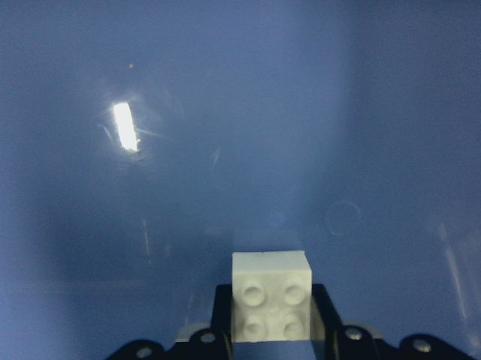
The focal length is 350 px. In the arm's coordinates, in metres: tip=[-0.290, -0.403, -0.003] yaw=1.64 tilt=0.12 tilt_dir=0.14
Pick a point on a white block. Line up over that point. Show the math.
White block: at (271, 281)
Where the gripper would land: (269, 306)
Error right in the image ≈ -0.001 m
Error up in the image ≈ 0.021 m
Image right, in the arm's axes = (cos(yaw), sin(yaw)) = (cos(1.64), sin(1.64)) = (-0.069, 0.998)
Image up, in the arm's axes = (-sin(yaw), cos(yaw)) = (-0.998, -0.069)
Move = error right × image right + error up × image up = -0.001 × (-0.069, 0.998) + 0.021 × (-0.998, -0.069) = (-0.021, -0.002) m
Goal = tip + move = (-0.290, -0.403) + (-0.021, -0.002) = (-0.311, -0.405) m
Distance to move = √((-0.021)² + (-0.002)²) = 0.021 m
Already lined up (within 0.02 m)? 0.021 ≥ 0.02, so no
